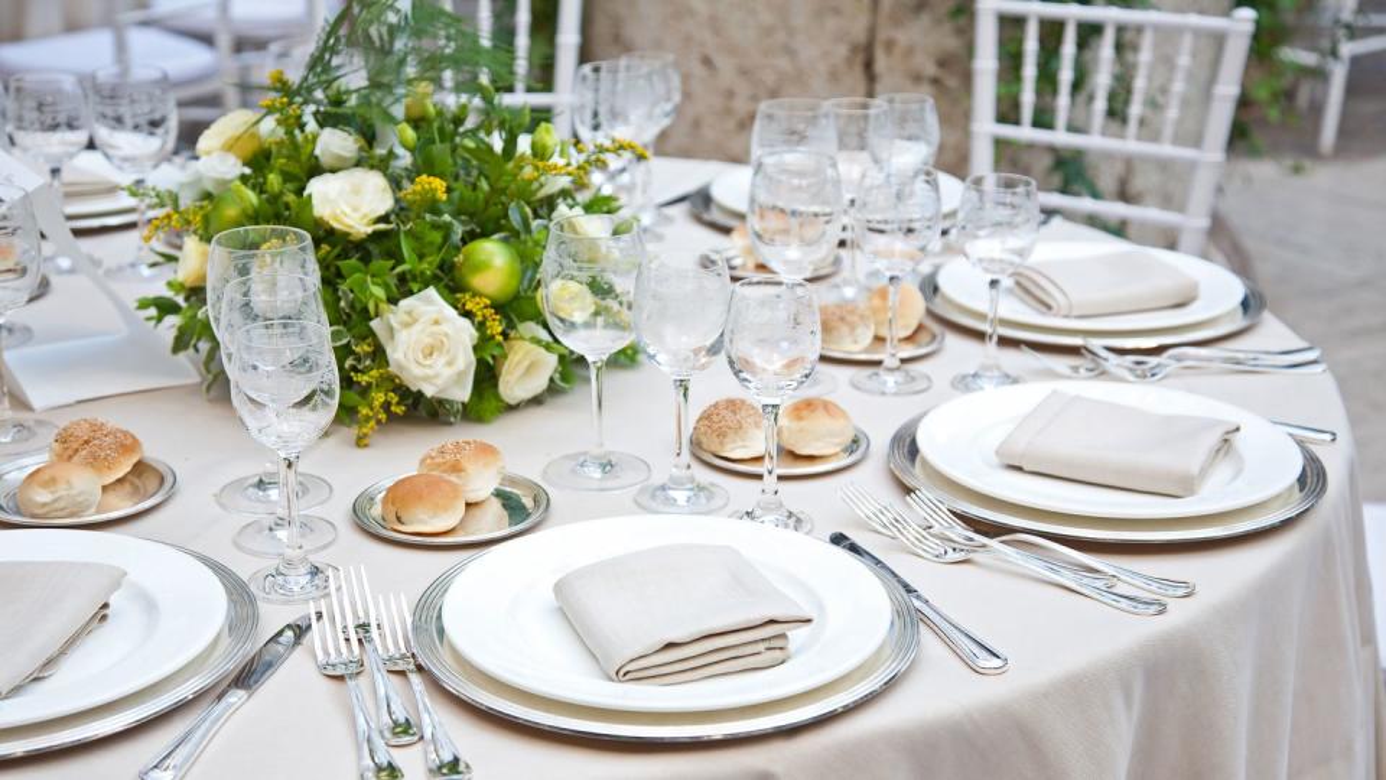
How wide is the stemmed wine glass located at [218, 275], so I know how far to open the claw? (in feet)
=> ~0.3 feet
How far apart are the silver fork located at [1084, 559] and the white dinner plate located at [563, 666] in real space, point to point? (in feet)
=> ~1.2 feet
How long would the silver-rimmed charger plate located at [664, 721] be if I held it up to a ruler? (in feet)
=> ~0.9 feet
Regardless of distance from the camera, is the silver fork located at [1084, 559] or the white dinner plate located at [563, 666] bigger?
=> the white dinner plate
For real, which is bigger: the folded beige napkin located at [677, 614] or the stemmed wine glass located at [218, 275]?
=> the stemmed wine glass
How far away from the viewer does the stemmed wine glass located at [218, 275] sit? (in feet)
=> ~5.3 feet
